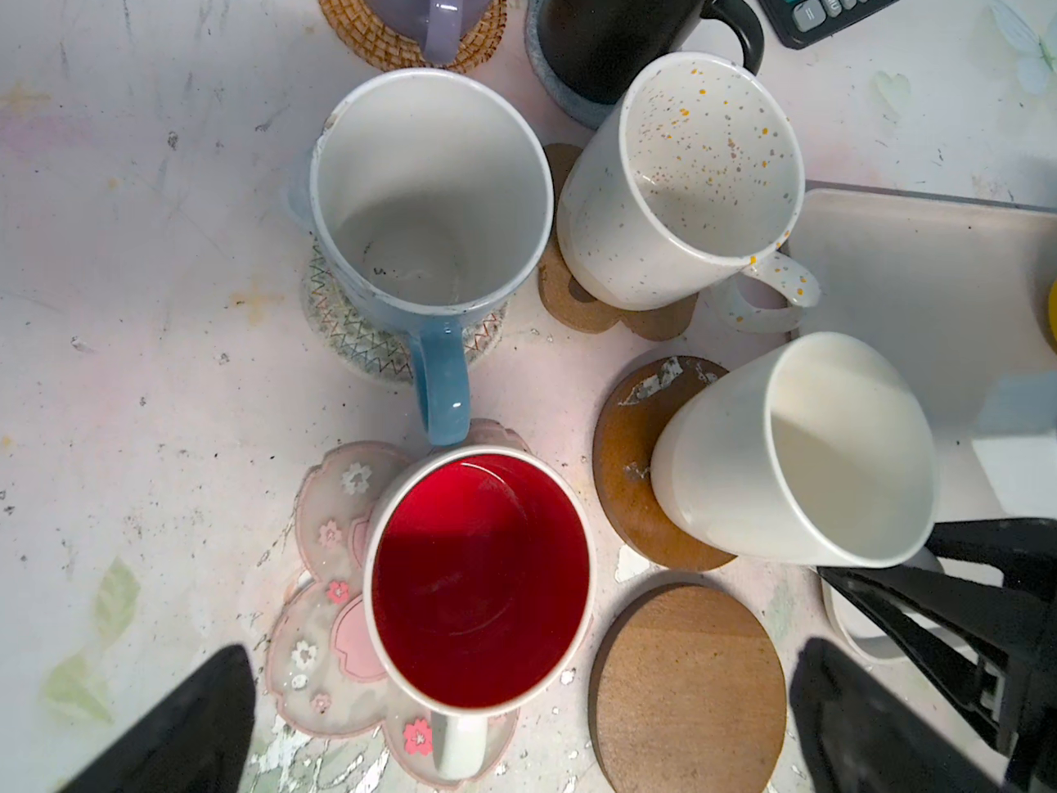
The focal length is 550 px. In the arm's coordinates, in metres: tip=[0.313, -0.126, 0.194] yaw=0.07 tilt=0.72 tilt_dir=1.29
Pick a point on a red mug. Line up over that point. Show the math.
Red mug: pixel (479, 590)
Going straight down, the gripper lands at: (405, 537)
Offset right in the image ≈ 0.035 m
Offset up in the image ≈ -0.022 m
Image right, in the arm's axes = (cos(yaw), sin(yaw)) = (cos(0.07), sin(0.07)) = (0.998, 0.070)
Image up, in the arm's axes = (-sin(yaw), cos(yaw)) = (-0.070, 0.998)
Move = offset right * image right + offset up * image up = 0.035 * (0.998, 0.070) + (-0.022) * (-0.070, 0.998) = (0.036, -0.020) m
Target = tip + move = (0.313, -0.126) + (0.036, -0.020) = (0.349, -0.146) m
Length of the move = sqrt(0.036^2 + (-0.020)^2) = 0.041 m
Lined up before the move (within 0.02 m)? 0.041 >= 0.02, so no
